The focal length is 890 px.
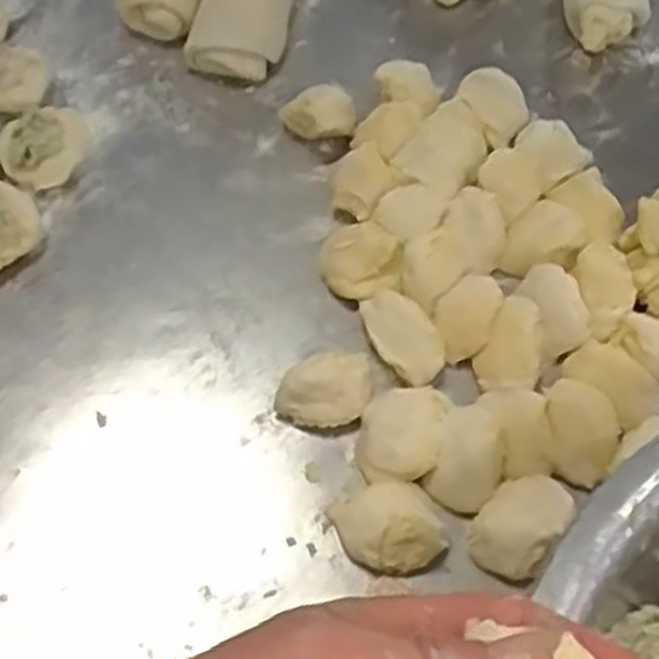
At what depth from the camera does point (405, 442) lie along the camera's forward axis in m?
0.443

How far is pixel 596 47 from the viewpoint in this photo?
1.871 feet

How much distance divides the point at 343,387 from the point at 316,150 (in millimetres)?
174

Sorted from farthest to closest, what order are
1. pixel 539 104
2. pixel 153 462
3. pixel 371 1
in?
pixel 371 1, pixel 539 104, pixel 153 462

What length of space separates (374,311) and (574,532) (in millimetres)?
178

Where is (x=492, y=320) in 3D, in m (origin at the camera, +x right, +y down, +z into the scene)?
(0.085, -0.005, 0.469)

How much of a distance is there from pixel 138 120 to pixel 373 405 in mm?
247

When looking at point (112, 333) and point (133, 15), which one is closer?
point (112, 333)

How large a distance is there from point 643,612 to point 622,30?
362 millimetres

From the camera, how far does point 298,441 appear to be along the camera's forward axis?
0.468m

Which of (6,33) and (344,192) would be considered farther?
(6,33)

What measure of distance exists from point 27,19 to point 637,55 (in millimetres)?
413

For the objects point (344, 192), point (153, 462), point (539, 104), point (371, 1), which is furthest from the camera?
point (371, 1)

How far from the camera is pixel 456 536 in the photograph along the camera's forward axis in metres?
0.424

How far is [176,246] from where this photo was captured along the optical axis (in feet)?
1.696

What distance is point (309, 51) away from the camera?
0.589 meters

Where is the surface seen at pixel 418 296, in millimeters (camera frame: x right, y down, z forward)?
(49, -19, 494)

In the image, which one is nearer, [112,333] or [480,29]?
[112,333]

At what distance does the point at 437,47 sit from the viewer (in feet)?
1.948

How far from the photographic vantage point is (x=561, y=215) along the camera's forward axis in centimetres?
50.9

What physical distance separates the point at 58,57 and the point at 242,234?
194 millimetres

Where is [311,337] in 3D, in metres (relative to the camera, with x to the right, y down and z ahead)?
(-0.010, 0.004, 0.496)

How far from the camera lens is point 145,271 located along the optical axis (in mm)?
507
